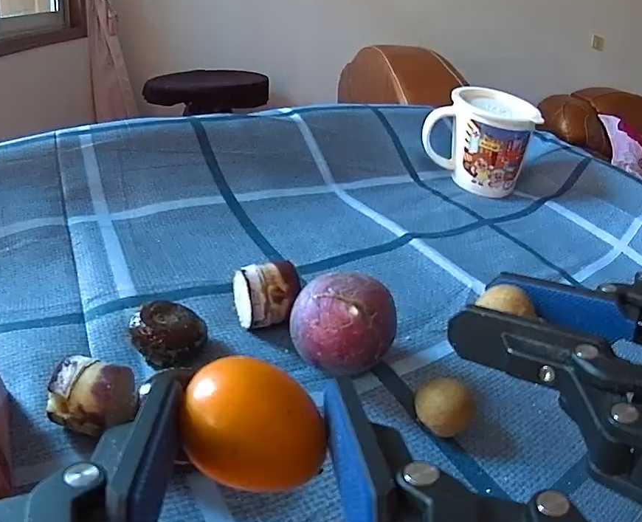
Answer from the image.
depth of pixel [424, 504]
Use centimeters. 7.1 centimeters.
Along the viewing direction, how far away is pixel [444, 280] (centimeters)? 29.9 centimeters.
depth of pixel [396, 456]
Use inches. 3.4 inches.
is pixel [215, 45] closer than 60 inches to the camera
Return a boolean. False
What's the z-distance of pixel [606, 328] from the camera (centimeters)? 13.4 centimeters.
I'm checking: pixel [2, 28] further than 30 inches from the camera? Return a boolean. True
